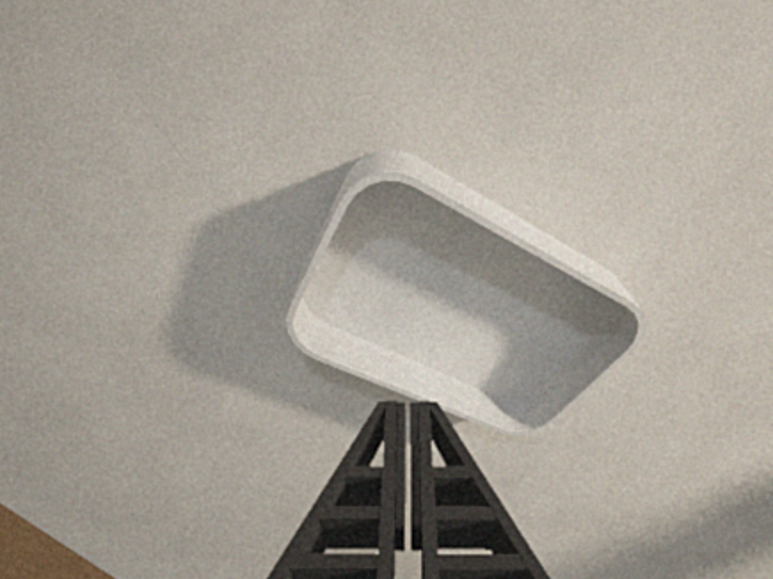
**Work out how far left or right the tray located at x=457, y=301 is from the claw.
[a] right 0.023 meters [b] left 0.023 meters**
a

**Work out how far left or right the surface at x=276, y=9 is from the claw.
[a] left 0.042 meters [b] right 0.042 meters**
a

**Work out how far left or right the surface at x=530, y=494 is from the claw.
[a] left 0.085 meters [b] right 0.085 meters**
b

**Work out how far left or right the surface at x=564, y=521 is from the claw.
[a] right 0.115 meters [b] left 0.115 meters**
a

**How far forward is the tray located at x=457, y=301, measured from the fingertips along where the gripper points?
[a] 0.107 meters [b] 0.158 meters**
a

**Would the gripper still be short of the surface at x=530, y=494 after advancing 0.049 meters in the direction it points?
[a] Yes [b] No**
a

